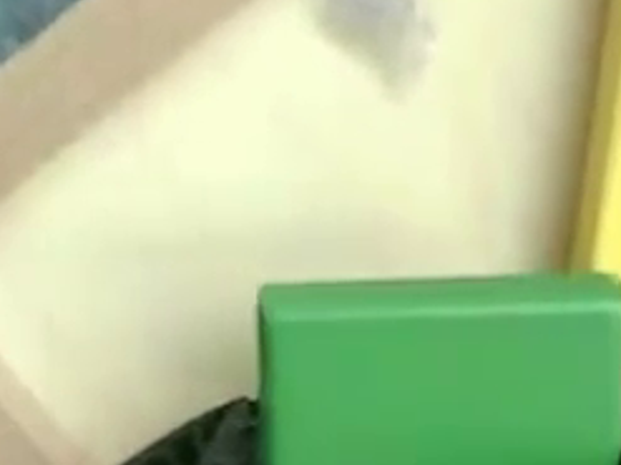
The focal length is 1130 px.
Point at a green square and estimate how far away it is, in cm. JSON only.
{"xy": [446, 413], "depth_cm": 10.7}
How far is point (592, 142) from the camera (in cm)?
12.3
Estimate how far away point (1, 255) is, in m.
0.125
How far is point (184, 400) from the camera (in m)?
0.130
